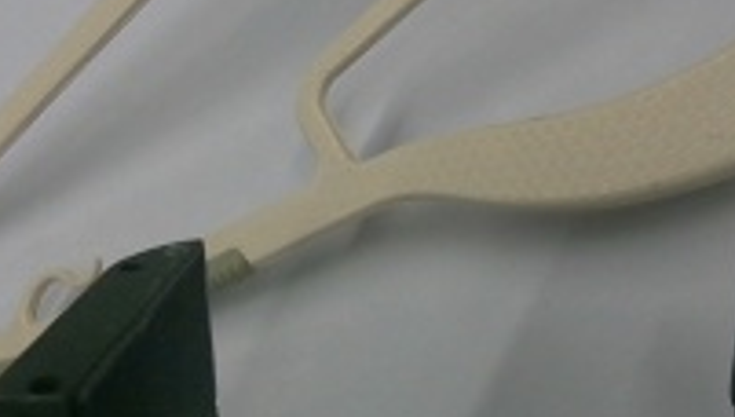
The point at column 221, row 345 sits 6.6 in from the camera.
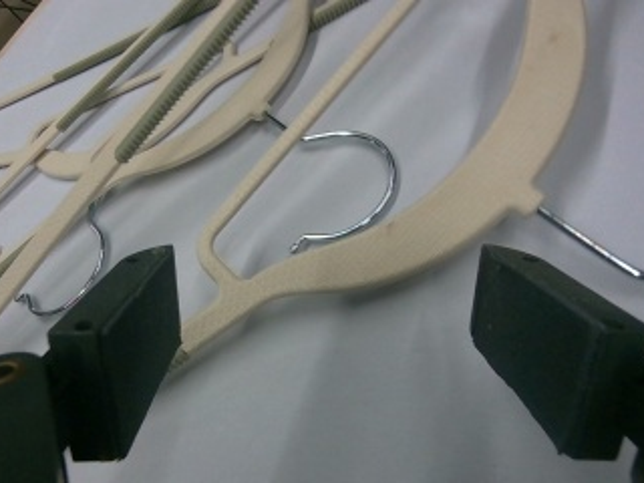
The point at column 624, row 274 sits 4.7 in from the camera.
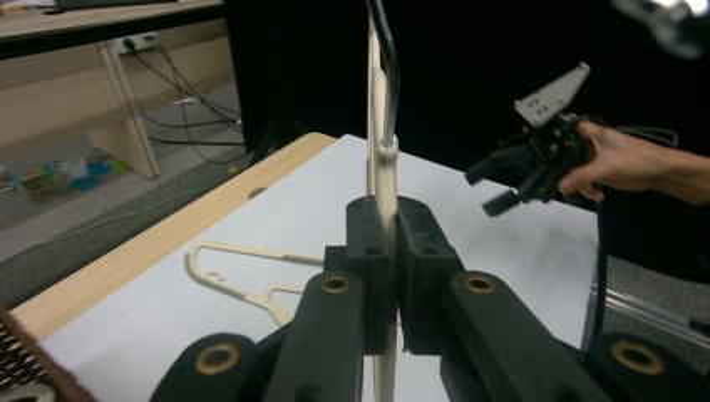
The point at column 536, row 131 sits 16.5 in from the camera.
